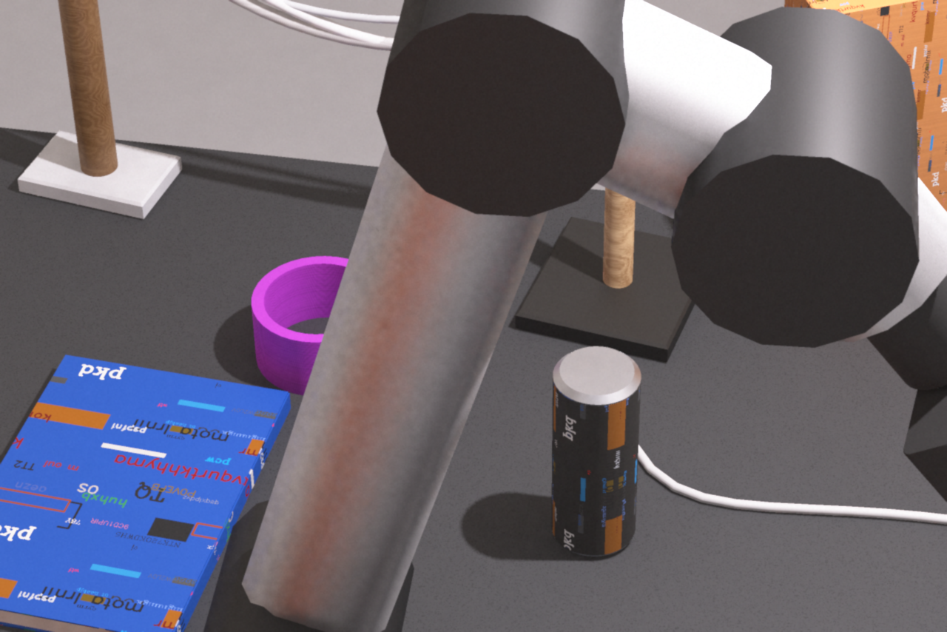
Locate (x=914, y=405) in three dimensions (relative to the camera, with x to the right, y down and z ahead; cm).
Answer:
(21.0, 4.3, 122.3)

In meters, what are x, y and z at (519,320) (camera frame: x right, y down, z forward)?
(0.031, 0.003, 1.772)

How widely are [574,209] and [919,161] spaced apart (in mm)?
284

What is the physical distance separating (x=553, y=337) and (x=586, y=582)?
23.6 centimetres

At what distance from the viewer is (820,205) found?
1.110 metres

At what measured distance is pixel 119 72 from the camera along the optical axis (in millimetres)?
3125

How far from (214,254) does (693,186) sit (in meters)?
0.780

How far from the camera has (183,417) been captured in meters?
1.690

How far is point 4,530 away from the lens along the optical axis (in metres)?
1.610

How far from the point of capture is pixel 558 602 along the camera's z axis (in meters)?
1.575

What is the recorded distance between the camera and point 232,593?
1.389 m

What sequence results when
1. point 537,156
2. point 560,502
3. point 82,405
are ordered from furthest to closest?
point 82,405 > point 560,502 > point 537,156

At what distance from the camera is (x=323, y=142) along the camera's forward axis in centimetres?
300.6

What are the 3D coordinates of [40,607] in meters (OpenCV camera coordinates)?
(-0.263, 0.177, 1.558)

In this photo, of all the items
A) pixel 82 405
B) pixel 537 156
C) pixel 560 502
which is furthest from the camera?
pixel 82 405

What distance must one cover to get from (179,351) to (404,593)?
39.0 cm

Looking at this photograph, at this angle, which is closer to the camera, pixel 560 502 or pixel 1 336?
pixel 560 502

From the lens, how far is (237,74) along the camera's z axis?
3.118 m

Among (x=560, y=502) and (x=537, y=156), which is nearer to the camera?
(x=537, y=156)

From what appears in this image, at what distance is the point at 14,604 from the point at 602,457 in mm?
368

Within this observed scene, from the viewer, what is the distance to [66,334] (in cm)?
178.1

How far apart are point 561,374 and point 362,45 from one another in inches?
12.93
